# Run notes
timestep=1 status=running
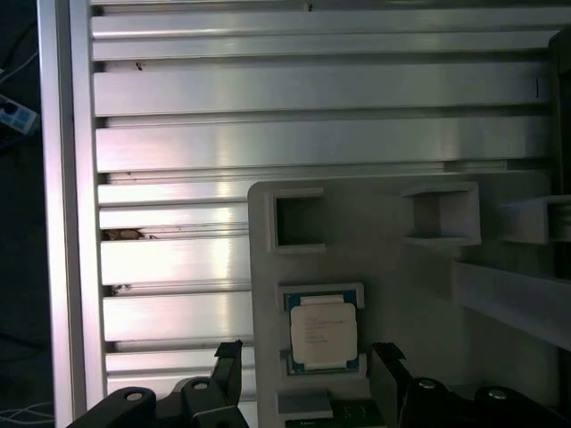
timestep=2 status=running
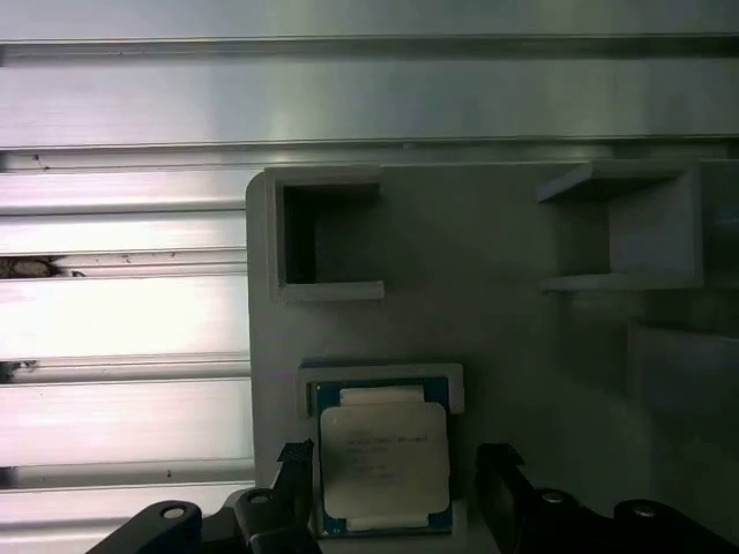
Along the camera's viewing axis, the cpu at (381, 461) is 0.153 m out.
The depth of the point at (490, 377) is 0.169 m.
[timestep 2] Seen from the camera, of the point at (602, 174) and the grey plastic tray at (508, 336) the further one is the grey plastic tray at (508, 336).
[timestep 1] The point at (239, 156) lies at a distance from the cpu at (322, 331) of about 0.132 m.
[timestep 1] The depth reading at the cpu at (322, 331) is 0.230 m.
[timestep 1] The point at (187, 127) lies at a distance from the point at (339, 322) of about 0.170 m.
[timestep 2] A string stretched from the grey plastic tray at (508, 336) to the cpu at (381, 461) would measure 0.064 m.
